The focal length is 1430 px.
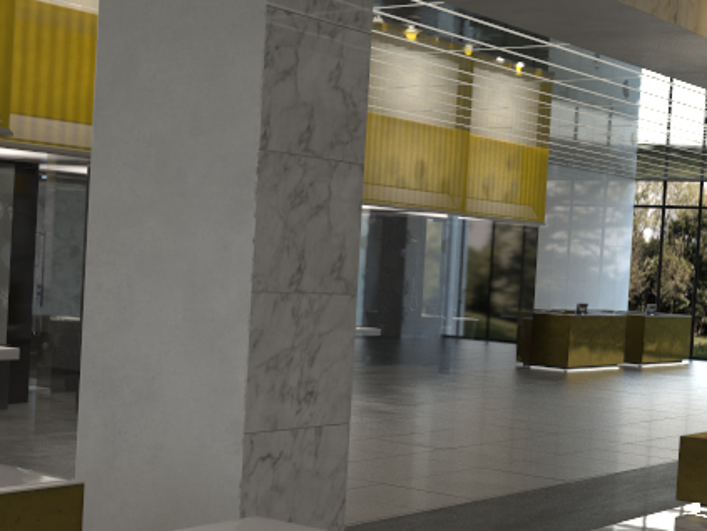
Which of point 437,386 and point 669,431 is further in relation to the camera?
point 437,386

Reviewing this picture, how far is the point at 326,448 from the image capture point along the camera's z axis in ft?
35.7

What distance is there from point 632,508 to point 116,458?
7.88 m

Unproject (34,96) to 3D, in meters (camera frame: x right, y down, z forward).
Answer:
(-4.24, -2.27, 18.66)

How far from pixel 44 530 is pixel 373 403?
18549mm

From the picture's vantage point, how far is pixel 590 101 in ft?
92.0

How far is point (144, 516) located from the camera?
1049 centimetres

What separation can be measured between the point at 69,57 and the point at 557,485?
334 inches

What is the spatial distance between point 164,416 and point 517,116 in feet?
71.6

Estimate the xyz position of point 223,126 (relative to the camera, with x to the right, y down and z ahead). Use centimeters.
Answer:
(-94, -100, 1017)

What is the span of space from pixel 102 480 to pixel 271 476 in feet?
4.53

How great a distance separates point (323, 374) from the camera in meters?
10.8

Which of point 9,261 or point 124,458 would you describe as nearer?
point 124,458

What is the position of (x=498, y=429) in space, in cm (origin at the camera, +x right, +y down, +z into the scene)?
(229, 269, 2380)

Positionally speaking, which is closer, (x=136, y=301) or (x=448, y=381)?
(x=136, y=301)

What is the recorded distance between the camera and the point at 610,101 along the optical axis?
2792cm

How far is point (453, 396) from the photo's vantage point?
96.4 feet

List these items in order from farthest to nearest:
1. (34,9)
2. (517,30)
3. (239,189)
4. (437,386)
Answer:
(437,386)
(517,30)
(34,9)
(239,189)

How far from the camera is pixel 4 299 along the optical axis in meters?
21.4

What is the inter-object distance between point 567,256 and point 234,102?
36735 millimetres

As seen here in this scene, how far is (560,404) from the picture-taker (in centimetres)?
2910

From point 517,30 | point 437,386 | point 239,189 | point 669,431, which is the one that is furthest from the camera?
point 437,386

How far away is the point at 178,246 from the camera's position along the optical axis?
10.4m
